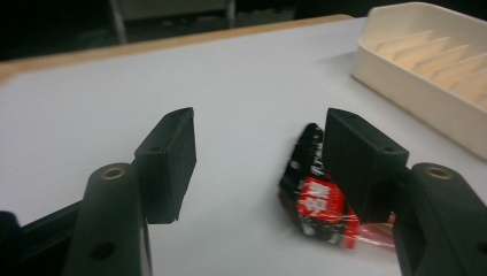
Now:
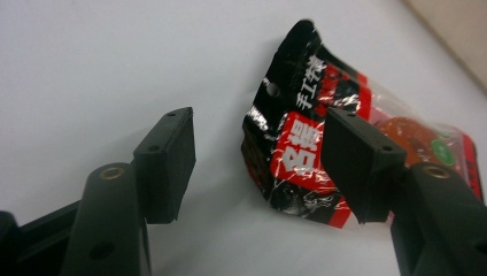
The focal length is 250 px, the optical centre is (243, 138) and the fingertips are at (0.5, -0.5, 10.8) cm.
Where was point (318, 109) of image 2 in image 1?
[327, 174]
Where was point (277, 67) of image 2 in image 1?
[297, 151]
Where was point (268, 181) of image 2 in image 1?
[297, 217]
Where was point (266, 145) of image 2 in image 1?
[294, 197]
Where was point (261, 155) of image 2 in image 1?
[290, 202]
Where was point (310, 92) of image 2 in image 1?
[320, 165]
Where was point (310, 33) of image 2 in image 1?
[317, 130]
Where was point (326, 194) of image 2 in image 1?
[337, 222]
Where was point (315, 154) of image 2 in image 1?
[327, 200]
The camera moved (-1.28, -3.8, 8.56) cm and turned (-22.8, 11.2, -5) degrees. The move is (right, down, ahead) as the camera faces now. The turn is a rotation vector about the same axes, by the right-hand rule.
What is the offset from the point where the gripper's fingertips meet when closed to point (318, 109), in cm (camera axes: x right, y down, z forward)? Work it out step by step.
Match in image 1: (327, 174)
Lens distortion: small
With the camera's turn undone = (327, 174) rotated by (22.8, -11.2, 5) degrees = (277, 78)
Disparity in x = 277 - 318 = -41 px
Pixels from centre = 277 - 243 = 34 px
Depth = (focal length × move right - pixels from centre × move ahead) / disparity = (250 × (-1.28) - 34 × 8.56) / (-41) = (-320 - 291.04) / (-41) = -611.04 / (-41) = 14.9 cm
Right of the camera = (x - centre x) × depth / focal length = (318 - 243) × 14.9 / 250 = 4.5 cm
Down from the camera = (y - centre y) × depth / focal length = (109 - 138) × 14.9 / 250 = -1.7 cm
From the fingertips = (right, down, depth) - fingertips = (4.5, -1.7, 14.9) - (0.5, -0.5, 10.8) = (4.0, -1.2, 4.1) cm
Between the fingers? no
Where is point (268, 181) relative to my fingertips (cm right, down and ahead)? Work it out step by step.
Match in image 1: (297, 217)
Lens distortion: small
With the camera's turn undone = (297, 217) rotated by (22.8, -11.2, 5) degrees = (243, 116)
Disparity in y = 116 - 181 = -65 px
Pixels from centre = 116 - 138 = -22 px
Depth = (focal length × move down - pixels from centre × move ahead) / disparity = (250 × (-3.8) - (-22) × 8.56) / (-65) = (-950 - (-188.32)) / (-65) = -761.68 / (-65) = 11.7 cm
Right of the camera = (x - centre x) × depth / focal length = (268 - 243) × 11.7 / 250 = 1.2 cm
Down from the camera = (y - centre y) × depth / focal length = (181 - 138) × 11.7 / 250 = 2.0 cm
From the fingertips = (right, down, depth) - fingertips = (1.2, 2.0, 11.7) - (0.5, -0.5, 10.8) = (0.7, 2.5, 0.9) cm
Between the fingers? no
